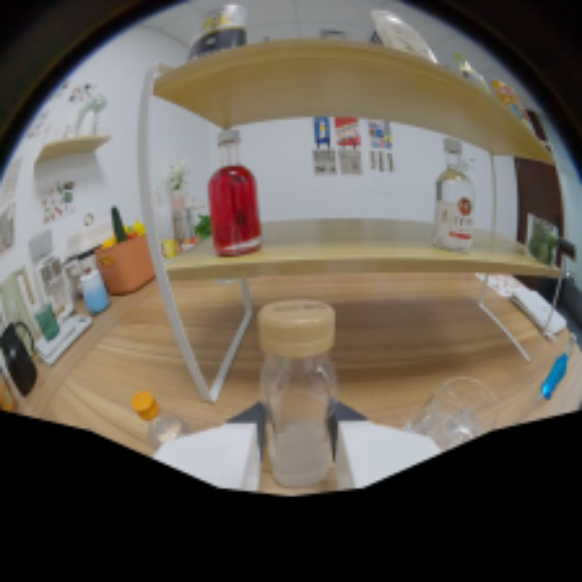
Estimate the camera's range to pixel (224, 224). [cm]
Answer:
15.4 cm
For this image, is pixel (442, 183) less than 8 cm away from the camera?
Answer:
No
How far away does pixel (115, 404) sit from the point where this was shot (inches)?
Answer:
7.9 in
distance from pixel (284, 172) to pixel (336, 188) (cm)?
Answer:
46.2 cm
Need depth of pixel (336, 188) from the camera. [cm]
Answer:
176.5 cm
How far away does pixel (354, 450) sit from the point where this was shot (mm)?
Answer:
66 mm
